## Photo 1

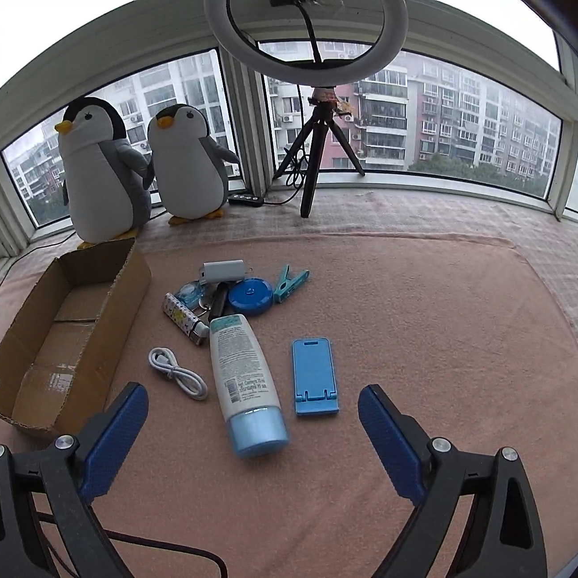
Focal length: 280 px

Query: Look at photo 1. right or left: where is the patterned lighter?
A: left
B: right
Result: A: left
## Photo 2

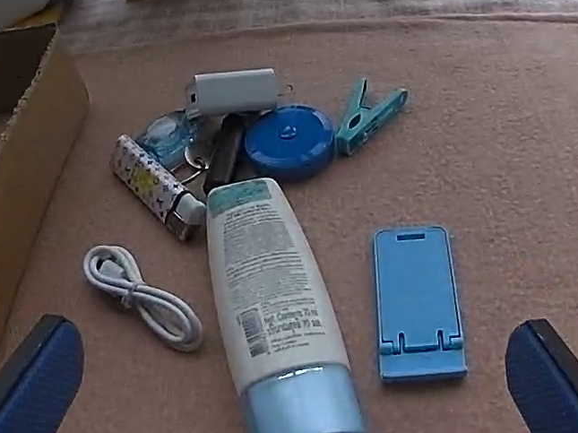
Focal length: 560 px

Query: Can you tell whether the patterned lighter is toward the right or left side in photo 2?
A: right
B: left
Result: B: left
